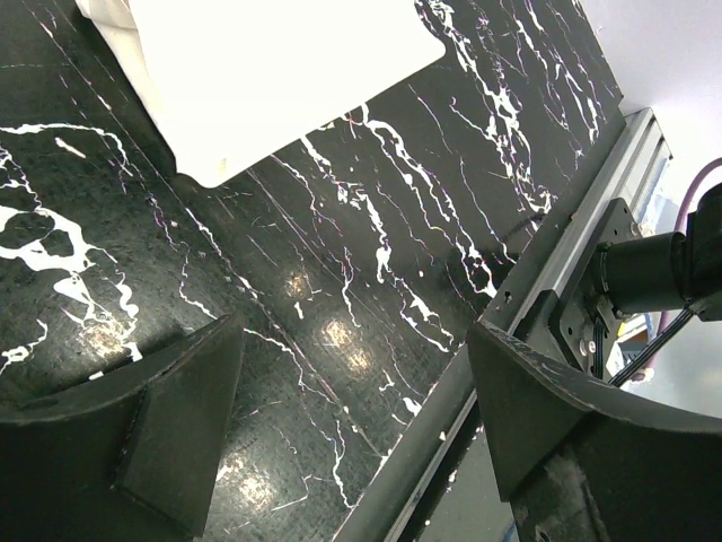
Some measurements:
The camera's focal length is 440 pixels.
What's the camera-distance offset of the point at (360, 213) beyond the point at (300, 481), in metres? -> 0.048
I need the depth offset of the point at (696, 139) relative to the point at (273, 387), please. Use metres. -> 0.358
Which is nearest the camera out of the point at (241, 421) and the point at (146, 391)? -> point at (146, 391)
Estimate, in the real 3D scene, the distance from the point at (696, 139) to the point at (100, 169). Use metres. -> 0.669
